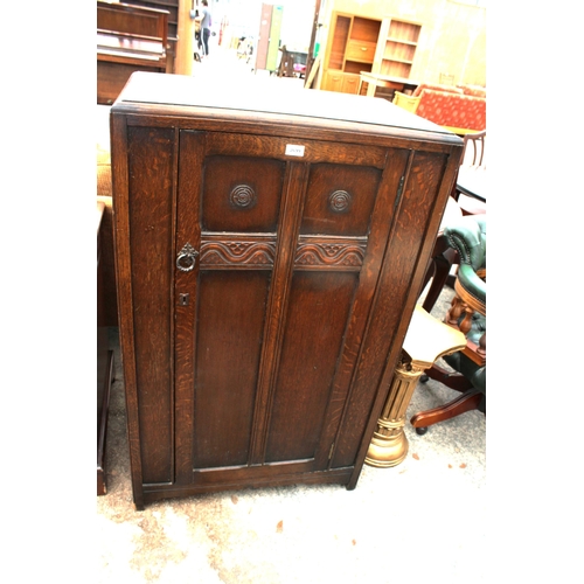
Query: What's the camera's distance to the gilt column stand seen at (405, 382)?
Result: 7.4 feet
Query: Give an estimate of the distance between the gilt column stand seen at (405, 382) and the green upholstered chair seen at (467, 322).
Result: 1.2 feet
Query: The spot at (388, 338) from the dark wooden panel seen at (153, 292), distance?
Result: 2.3 feet
Query: I need the actual distance from the spot at (435, 160) to the spot at (400, 271), not the on-screen one.
Result: 1.1 feet
